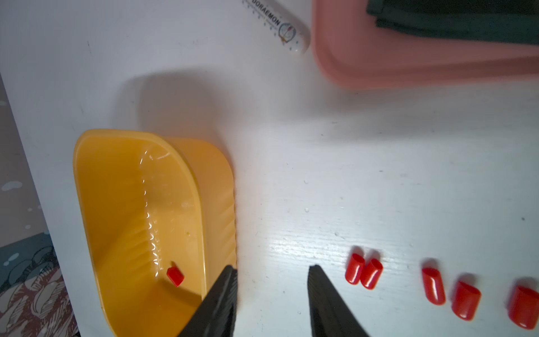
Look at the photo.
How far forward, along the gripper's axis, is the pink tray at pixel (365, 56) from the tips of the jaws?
Looks like 3.7 inches.

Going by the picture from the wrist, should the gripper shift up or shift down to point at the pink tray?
In the picture, up.

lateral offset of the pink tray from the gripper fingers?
Approximately 2.7 inches right.

